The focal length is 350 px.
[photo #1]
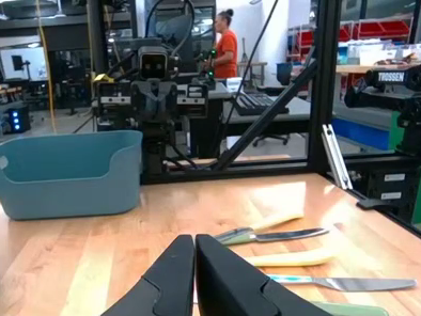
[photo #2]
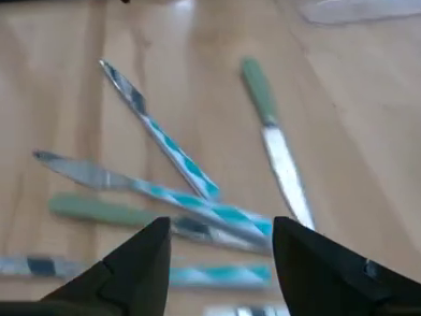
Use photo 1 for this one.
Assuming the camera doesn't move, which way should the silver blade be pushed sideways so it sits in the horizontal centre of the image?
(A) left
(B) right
A
